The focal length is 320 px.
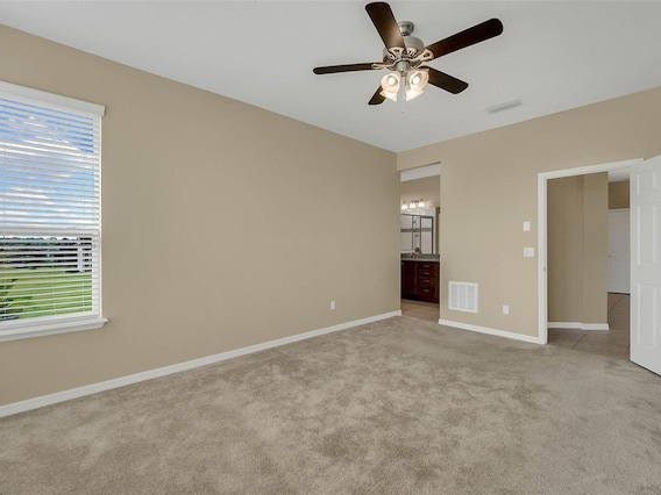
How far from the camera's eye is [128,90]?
2.89 metres

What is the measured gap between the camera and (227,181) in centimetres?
351

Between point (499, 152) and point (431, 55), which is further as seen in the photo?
point (499, 152)

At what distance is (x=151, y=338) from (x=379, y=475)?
2377mm

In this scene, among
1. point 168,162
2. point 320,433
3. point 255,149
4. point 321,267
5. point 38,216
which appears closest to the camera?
point 320,433

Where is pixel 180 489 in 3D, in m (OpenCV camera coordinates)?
(-0.77, 1.24, 1.64)

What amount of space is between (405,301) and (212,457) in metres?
5.51

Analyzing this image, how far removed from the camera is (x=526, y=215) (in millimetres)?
4074

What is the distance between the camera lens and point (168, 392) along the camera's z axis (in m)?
2.72

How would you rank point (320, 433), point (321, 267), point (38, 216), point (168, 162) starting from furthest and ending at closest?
point (321, 267) → point (168, 162) → point (38, 216) → point (320, 433)

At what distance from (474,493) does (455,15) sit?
2.92 metres

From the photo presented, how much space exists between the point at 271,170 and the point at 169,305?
189 cm

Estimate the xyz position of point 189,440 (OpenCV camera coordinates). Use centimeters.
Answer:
(-90, 124, 204)

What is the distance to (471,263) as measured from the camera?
4629 millimetres

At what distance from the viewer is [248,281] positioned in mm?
3686

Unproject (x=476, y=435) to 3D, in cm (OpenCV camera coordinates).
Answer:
(95, 123, 205)

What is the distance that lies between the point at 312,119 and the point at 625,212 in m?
8.50

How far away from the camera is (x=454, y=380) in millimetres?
2881

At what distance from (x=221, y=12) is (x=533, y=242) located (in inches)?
162

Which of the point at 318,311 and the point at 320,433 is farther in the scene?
the point at 318,311

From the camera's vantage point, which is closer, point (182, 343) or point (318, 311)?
point (182, 343)

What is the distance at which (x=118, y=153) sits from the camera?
2.83m

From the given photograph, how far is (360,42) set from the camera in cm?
250
